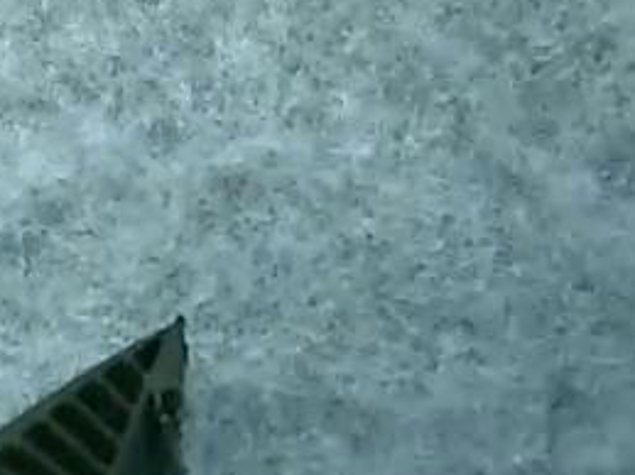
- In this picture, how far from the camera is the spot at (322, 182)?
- 5.3 in
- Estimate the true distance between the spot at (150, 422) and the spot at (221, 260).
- 1.1 in
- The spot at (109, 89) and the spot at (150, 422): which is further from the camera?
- the spot at (109, 89)
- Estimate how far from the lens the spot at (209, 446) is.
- 5.3 in
